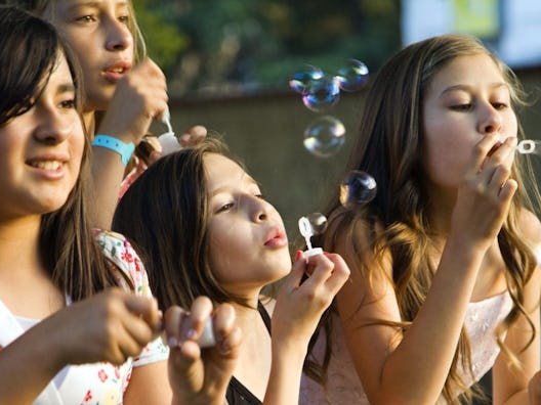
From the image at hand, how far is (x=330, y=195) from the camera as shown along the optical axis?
20.7ft

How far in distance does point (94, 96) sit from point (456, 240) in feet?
3.68

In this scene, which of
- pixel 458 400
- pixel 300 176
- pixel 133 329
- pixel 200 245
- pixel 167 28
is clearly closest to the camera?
pixel 133 329

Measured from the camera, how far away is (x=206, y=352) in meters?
3.80

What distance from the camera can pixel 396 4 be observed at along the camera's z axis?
34.5 metres

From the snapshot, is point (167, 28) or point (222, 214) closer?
point (222, 214)

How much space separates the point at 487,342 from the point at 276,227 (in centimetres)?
133

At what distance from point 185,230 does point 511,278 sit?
1.31 metres

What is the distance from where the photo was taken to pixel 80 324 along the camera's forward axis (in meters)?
3.52

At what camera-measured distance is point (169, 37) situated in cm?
2401

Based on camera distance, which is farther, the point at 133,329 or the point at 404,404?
the point at 404,404

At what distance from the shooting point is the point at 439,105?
583cm

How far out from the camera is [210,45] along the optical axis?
34.8m

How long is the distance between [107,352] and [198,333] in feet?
0.47

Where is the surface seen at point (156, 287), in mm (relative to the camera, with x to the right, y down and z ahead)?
(-237, 177, 5288)

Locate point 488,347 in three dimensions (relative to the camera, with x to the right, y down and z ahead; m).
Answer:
(0.54, 0.36, 6.37)

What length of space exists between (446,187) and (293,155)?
7398 mm

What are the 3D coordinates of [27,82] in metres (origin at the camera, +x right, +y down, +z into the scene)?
(-0.40, -0.20, 4.15)

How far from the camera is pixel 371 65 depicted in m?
33.6

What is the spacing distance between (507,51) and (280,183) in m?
9.76

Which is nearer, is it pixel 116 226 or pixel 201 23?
pixel 116 226

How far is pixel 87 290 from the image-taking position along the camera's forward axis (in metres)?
4.44

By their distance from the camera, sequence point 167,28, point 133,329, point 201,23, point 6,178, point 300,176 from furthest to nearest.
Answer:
point 201,23
point 167,28
point 300,176
point 6,178
point 133,329
